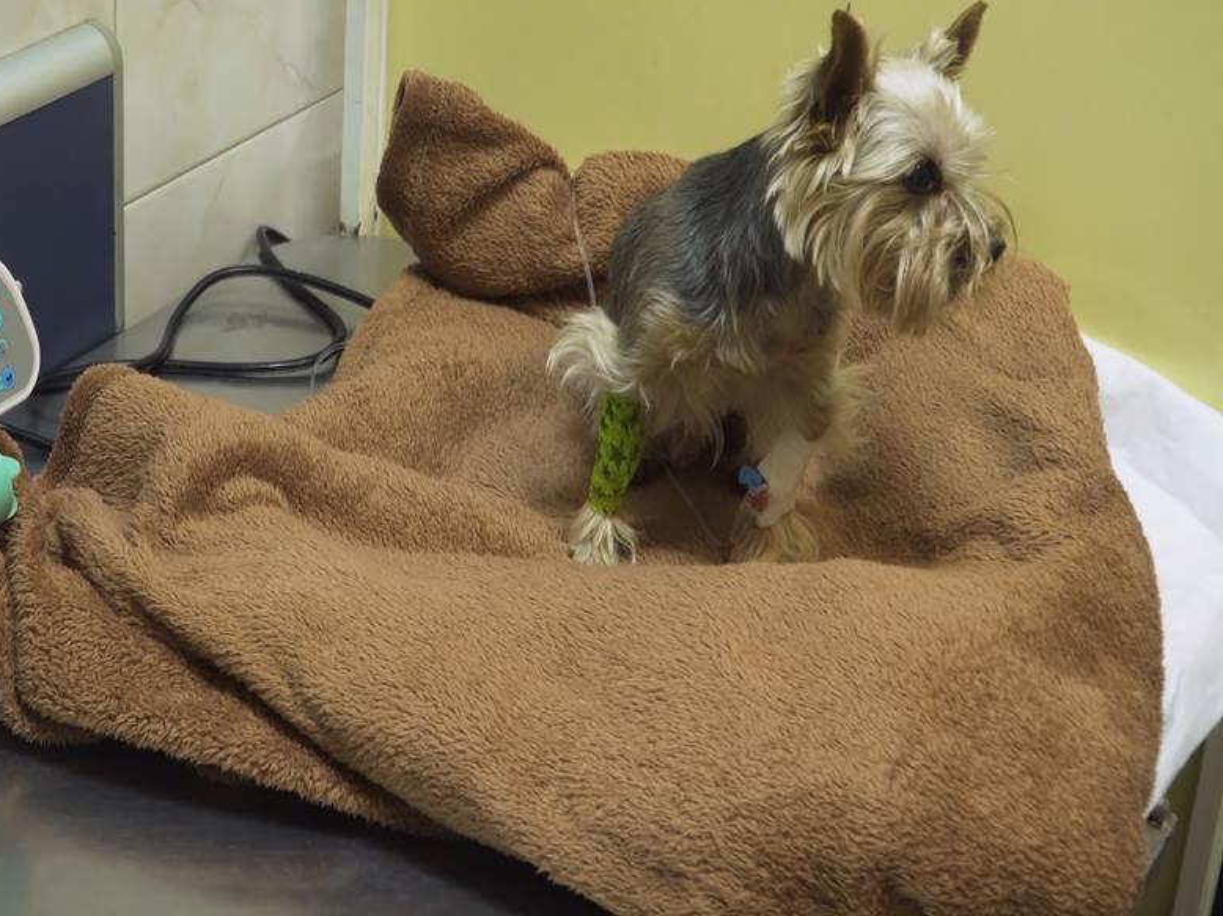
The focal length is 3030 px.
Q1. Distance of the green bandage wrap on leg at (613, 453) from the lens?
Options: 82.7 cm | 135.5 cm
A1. 135.5 cm

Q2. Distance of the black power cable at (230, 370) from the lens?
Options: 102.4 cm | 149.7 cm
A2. 149.7 cm

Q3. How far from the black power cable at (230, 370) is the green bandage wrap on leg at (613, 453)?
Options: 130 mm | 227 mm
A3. 227 mm

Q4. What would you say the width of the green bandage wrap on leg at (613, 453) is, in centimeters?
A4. 2.0 cm

